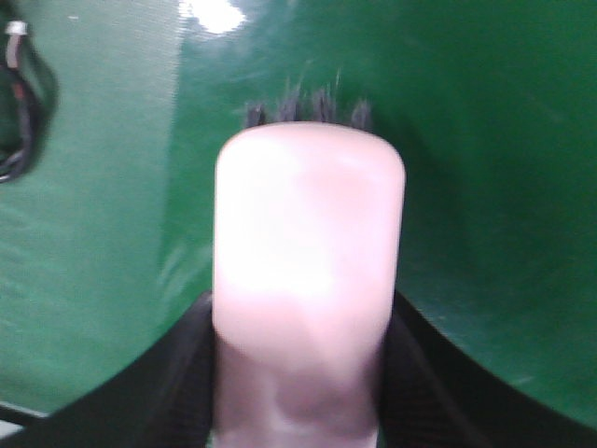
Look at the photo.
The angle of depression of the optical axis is 65°.
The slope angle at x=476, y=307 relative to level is 0°.
